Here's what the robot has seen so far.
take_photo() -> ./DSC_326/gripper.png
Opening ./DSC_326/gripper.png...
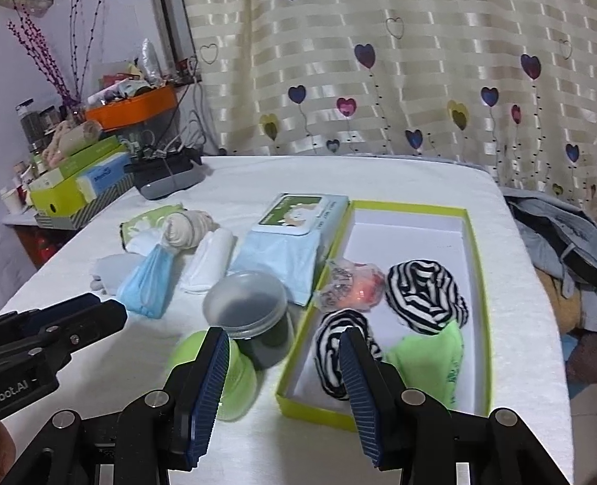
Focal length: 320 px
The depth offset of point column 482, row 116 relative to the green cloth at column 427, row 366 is 41.0 centimetres.
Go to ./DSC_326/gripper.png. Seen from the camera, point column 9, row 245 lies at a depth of 89.2 centimetres.
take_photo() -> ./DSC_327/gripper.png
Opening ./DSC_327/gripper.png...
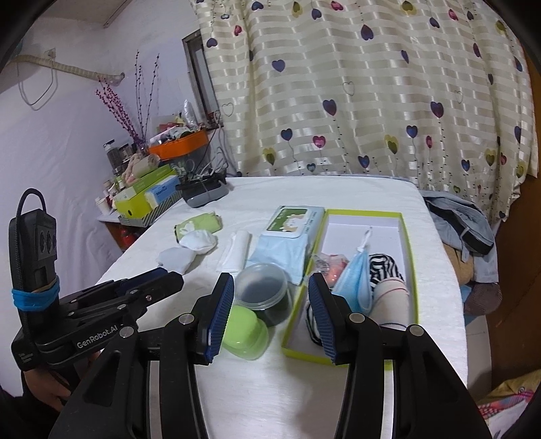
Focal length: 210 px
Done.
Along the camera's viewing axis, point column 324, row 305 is 8.8 centimetres out.
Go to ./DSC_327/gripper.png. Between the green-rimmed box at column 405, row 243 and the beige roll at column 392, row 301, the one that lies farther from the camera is the green-rimmed box.
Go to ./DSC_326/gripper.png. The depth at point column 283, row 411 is 21.6 centimetres.
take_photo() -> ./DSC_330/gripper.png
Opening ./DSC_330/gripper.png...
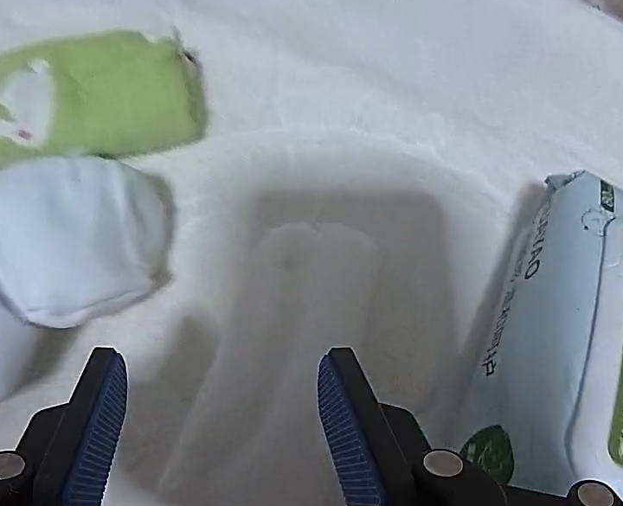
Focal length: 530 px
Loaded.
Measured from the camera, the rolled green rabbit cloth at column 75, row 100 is 19.7 centimetres away.
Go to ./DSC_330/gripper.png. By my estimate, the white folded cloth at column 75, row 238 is 14.7 centimetres from the camera.
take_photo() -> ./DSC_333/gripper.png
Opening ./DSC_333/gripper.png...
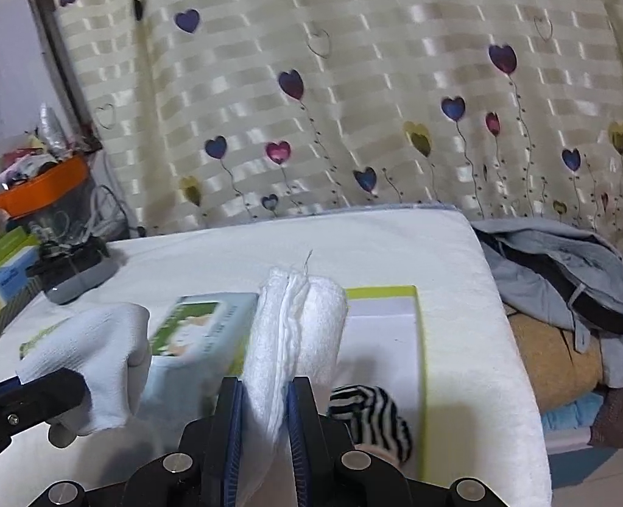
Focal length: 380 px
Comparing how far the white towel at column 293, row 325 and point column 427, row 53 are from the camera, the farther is point column 427, row 53.
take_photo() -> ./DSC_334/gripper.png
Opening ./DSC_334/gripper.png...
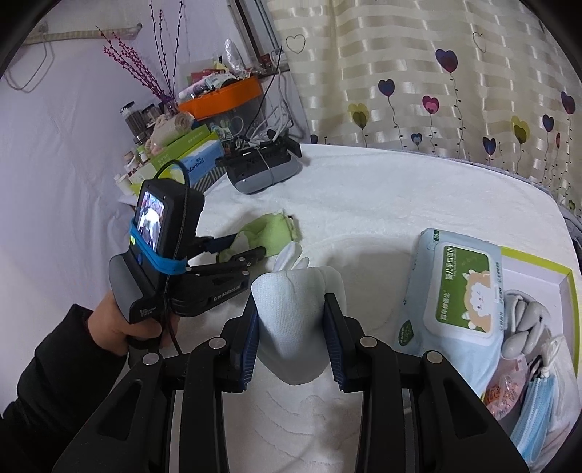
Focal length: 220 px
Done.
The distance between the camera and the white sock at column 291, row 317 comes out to 9.9 centimetres.
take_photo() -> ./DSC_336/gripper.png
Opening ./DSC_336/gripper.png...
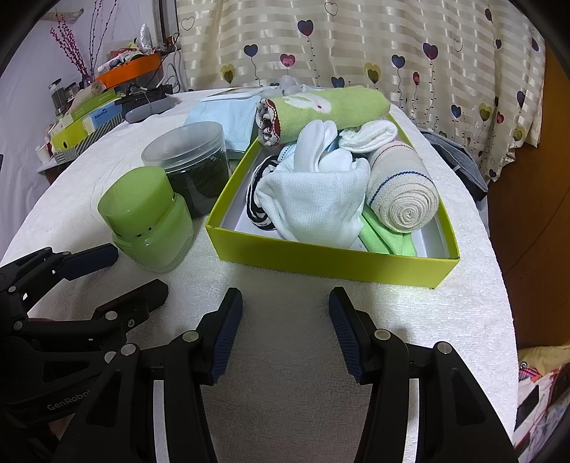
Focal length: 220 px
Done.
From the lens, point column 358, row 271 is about 11.9 centimetres away.
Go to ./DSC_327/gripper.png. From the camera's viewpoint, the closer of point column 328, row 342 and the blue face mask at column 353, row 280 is point column 328, row 342.
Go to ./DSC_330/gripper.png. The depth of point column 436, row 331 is 19.0 centimetres.
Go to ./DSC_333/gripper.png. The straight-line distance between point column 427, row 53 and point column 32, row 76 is 98.1 centimetres.
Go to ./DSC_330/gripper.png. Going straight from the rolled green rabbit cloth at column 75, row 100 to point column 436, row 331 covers 16.9 centimetres.
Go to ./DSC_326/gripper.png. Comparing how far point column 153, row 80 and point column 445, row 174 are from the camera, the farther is point column 153, row 80.
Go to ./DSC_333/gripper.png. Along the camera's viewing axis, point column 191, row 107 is 67.6 centimetres out.
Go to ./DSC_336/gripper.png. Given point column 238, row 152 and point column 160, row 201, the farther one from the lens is point column 238, row 152.
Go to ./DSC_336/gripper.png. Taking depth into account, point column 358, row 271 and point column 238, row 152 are 14.1 centimetres apart.
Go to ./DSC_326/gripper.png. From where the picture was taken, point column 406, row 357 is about 23.3 centimetres away.
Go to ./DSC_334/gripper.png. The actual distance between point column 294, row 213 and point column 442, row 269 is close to 23.5 centimetres.
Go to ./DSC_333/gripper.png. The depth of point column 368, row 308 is 36.1 centimetres.
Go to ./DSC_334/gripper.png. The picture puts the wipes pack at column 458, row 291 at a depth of 12.9 centimetres.
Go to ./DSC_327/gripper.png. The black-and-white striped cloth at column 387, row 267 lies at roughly 25.0 centimetres from the camera.
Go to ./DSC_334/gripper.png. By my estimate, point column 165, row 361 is 7.0 centimetres from the camera.
